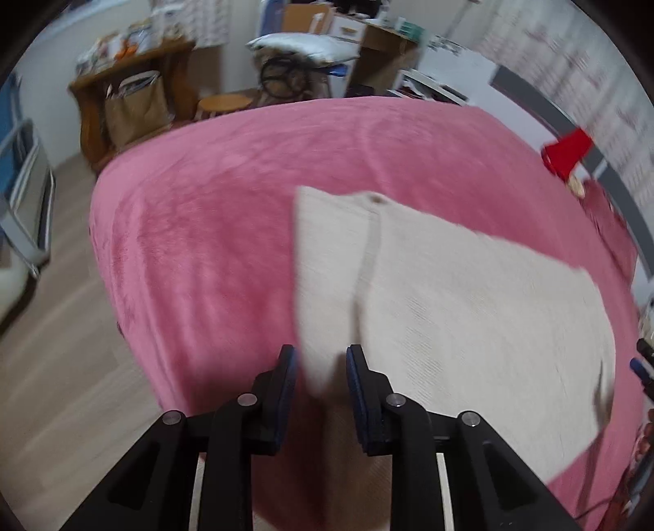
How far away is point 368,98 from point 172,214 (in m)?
0.538

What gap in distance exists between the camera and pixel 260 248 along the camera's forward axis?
192 millimetres

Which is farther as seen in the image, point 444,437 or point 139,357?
point 139,357

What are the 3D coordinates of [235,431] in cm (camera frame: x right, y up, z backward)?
(-2.5, -4.3, -6.0)

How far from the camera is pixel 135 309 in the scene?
5.65 inches

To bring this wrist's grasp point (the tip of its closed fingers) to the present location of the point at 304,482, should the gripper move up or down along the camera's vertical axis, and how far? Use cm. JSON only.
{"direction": "down", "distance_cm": 7.9}

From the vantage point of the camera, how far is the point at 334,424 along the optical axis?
128 millimetres

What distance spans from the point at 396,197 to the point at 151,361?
0.276 meters

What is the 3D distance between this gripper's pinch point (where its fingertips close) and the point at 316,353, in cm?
2.4

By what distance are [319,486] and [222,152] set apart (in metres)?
0.329

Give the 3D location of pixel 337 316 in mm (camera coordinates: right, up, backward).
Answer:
(10, -22, -167)

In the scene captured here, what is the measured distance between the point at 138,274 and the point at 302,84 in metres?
1.012

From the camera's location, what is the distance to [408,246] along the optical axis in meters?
0.211

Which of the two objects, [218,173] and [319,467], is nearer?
[319,467]

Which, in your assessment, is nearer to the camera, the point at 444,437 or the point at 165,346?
the point at 444,437

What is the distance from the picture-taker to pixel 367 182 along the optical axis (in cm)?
26.6

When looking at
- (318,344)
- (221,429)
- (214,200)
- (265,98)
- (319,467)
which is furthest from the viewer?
(265,98)

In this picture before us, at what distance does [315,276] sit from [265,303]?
4.2 centimetres

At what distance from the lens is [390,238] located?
0.694 feet

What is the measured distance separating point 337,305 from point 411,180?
0.217 m

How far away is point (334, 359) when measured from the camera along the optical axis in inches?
5.93

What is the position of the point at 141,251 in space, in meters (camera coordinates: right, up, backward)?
(-0.151, 0.027, -0.168)

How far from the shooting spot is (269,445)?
0.203 ft

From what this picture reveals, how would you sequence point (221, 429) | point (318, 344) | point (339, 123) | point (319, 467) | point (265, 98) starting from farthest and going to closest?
point (265, 98)
point (339, 123)
point (318, 344)
point (319, 467)
point (221, 429)

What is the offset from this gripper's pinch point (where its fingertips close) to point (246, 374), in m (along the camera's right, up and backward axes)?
(-0.046, -0.021, -0.010)

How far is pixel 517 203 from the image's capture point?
14.80 inches

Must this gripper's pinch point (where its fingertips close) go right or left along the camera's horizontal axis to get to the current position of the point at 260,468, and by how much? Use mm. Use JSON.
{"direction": "left", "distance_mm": 36}
